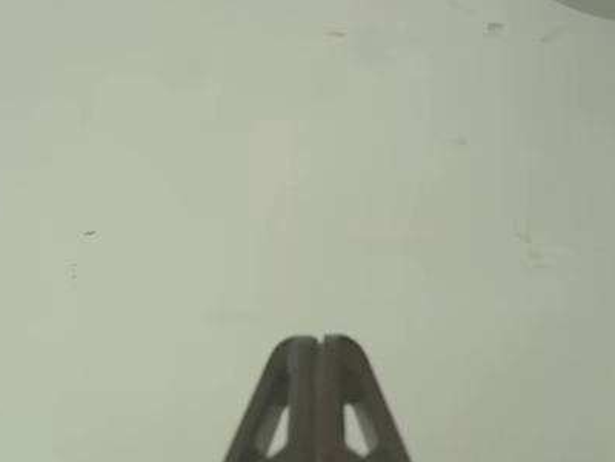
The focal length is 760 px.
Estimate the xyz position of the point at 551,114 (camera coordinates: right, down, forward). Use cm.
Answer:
(20.7, -9.8, 64.9)

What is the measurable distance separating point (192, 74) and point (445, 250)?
0.261 m

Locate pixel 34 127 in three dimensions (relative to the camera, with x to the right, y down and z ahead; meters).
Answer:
(-0.214, -0.080, 0.619)

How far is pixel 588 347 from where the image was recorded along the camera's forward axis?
71.9cm

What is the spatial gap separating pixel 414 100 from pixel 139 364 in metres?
0.336

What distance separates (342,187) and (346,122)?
5.4 centimetres

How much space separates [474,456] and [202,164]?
1.310ft

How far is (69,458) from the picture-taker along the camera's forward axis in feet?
2.322

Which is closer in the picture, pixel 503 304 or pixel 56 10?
pixel 56 10

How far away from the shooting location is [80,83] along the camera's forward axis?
614 millimetres

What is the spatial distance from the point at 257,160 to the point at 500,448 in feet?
1.260

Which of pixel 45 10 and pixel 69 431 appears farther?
pixel 69 431

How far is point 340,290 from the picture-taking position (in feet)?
2.233

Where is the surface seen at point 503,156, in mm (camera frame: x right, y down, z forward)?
(169, -64, 656)

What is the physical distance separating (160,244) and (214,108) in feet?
0.405

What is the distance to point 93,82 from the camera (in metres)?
0.614

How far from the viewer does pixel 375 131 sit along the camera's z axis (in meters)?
0.642

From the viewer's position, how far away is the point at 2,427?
691mm

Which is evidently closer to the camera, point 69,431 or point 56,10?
point 56,10

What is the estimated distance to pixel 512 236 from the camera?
67.8 centimetres

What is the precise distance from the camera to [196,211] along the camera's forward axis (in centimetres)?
65.0
